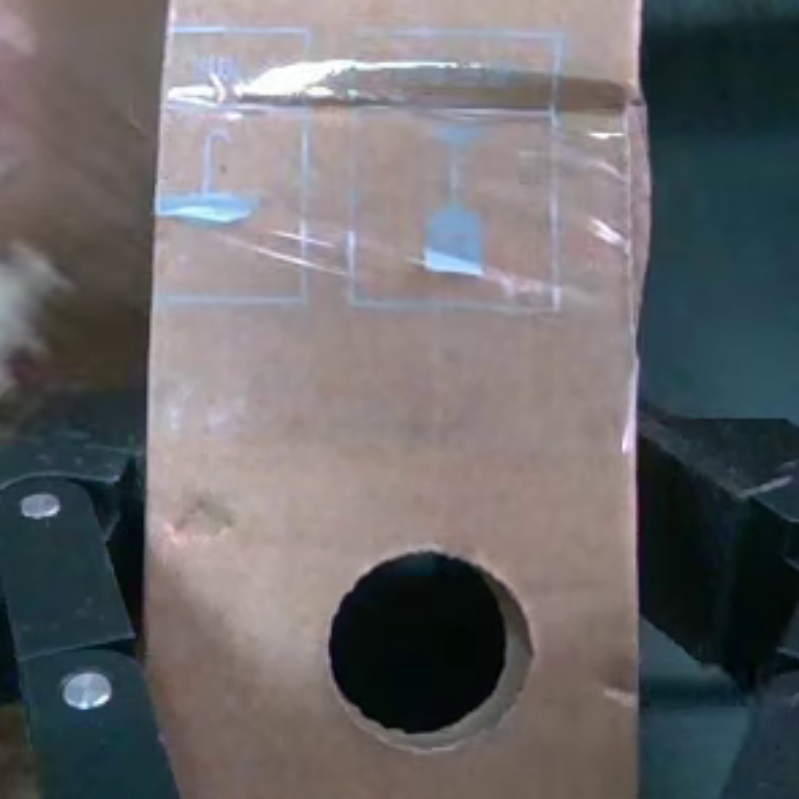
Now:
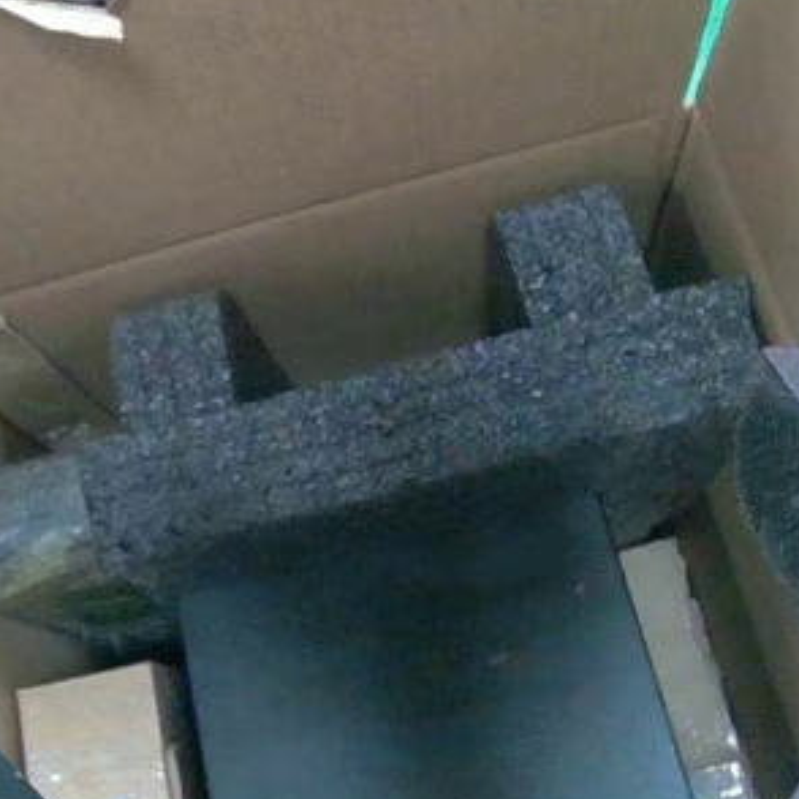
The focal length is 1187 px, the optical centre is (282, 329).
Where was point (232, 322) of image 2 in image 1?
out of view
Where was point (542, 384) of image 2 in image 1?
out of view
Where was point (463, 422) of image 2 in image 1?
out of view
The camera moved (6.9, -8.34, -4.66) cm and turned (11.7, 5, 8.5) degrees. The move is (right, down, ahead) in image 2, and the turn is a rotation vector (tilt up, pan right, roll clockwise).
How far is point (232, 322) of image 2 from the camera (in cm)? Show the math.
In image 1: out of view, so can't triangulate
Depth ≈ 39.5 cm
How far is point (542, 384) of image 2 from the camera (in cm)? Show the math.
In image 1: out of view, so can't triangulate
Depth ≈ 35.8 cm
